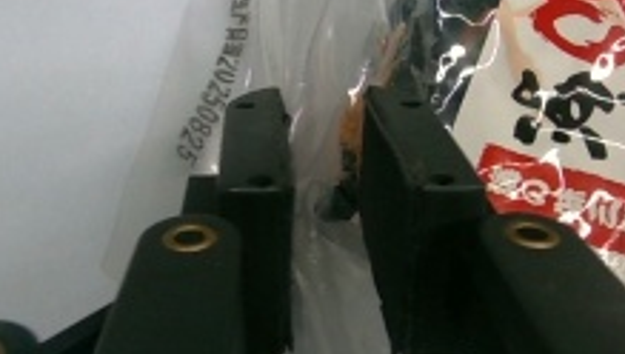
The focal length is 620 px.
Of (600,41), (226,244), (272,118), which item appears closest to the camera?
(226,244)

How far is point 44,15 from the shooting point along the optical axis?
118 millimetres

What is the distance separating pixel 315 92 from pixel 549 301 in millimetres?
55

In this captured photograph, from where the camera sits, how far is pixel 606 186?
0.099 metres

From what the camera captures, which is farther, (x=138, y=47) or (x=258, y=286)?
(x=138, y=47)

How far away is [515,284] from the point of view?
0.213 ft

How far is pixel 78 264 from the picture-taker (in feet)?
0.313

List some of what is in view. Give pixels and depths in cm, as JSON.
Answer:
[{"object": "bag", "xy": [566, 49], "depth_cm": 11.3}]

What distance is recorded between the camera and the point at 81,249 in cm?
9.7

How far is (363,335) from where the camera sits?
0.093 m

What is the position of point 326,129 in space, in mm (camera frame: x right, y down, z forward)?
(2, -8, 103)

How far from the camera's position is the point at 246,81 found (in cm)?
10.8

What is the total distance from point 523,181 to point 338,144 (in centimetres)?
3.0

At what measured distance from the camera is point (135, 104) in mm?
112

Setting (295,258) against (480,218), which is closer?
(480,218)

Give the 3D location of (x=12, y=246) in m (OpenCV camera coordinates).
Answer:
(-0.047, 0.011, 0.095)
